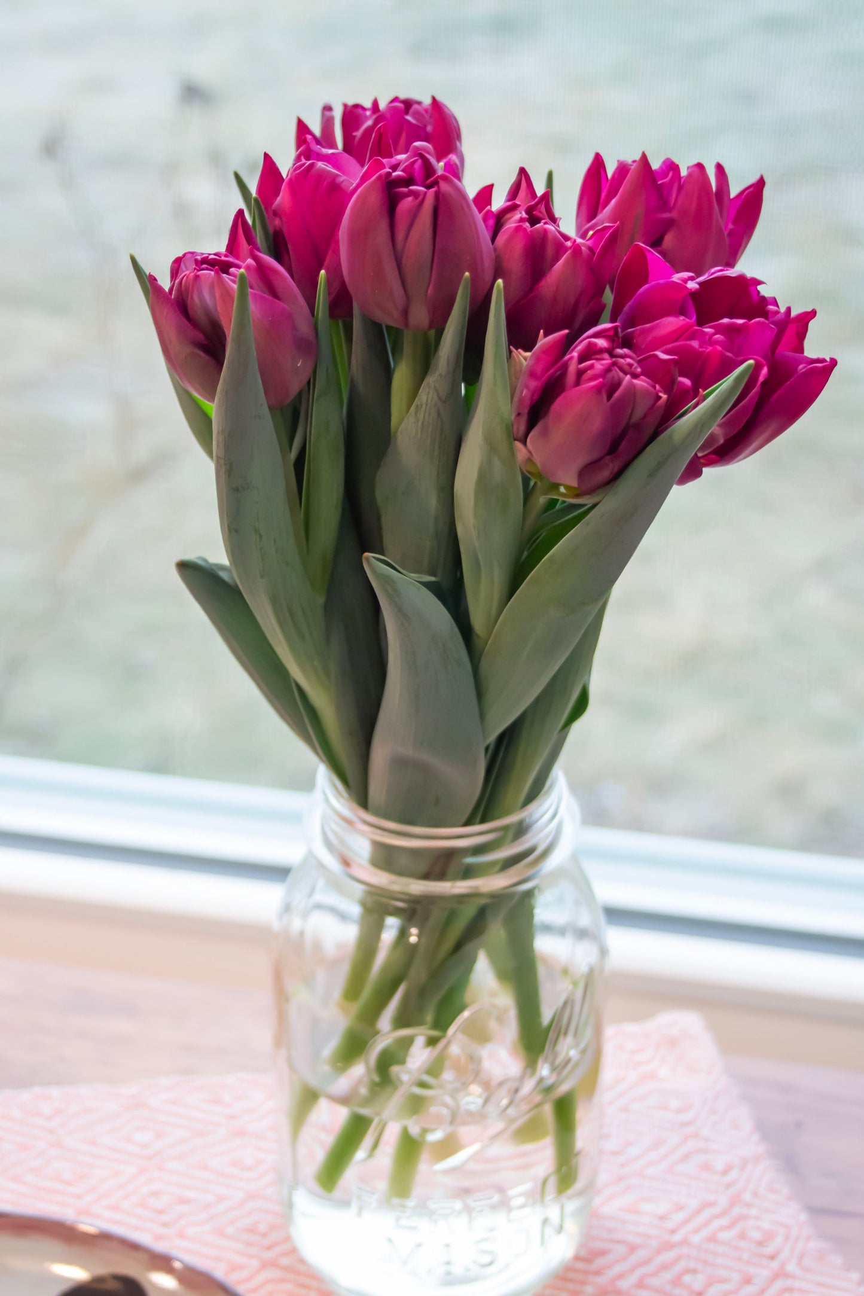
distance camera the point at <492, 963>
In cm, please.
I'd say 67.2 cm.

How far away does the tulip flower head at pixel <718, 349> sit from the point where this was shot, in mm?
520 mm.

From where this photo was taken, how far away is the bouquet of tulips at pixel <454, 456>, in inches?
I'd estimate 22.4 in.

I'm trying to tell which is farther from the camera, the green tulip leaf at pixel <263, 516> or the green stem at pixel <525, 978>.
The green stem lies farther out.

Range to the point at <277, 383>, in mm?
Depth: 550 mm.

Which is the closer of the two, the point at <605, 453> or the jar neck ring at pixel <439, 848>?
The point at <605, 453> is nearer the lens.

